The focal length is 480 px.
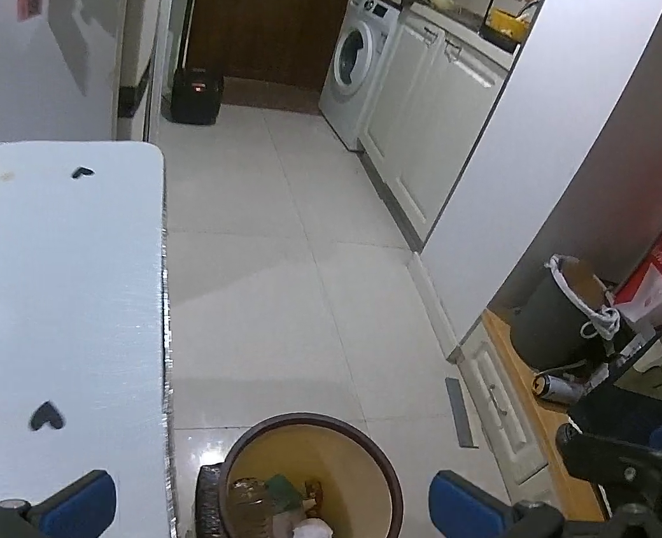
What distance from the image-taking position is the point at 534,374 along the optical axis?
126.2 cm

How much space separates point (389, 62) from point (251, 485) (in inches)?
80.01

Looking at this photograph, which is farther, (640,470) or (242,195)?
(242,195)

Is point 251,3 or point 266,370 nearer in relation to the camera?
point 266,370

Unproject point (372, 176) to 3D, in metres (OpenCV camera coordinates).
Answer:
(0.208, -0.462, 2.339)

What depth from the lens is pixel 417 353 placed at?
5.062ft

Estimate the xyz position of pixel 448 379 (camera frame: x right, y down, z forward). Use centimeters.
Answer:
(38.8, 34.8, 149.3)

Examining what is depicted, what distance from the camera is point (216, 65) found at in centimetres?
280.1

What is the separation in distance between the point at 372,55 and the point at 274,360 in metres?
1.64

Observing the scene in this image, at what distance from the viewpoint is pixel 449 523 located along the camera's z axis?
0.12m

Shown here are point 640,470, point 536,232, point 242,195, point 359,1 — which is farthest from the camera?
point 359,1

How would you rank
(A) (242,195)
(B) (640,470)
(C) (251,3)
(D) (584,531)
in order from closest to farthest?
(D) (584,531)
(B) (640,470)
(A) (242,195)
(C) (251,3)

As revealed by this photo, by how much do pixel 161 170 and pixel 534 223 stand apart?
1.03m

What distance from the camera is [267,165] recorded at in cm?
217.1

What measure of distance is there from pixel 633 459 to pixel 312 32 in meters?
3.08

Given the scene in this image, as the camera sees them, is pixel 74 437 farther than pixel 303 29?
No

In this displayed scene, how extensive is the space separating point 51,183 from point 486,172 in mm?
1291

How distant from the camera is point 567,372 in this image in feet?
4.12

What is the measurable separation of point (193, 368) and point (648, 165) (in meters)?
1.40

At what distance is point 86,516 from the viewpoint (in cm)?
9.9

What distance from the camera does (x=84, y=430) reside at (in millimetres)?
292

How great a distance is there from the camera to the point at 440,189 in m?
1.75

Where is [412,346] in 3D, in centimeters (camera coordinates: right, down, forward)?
(27.2, 25.0, 156.0)
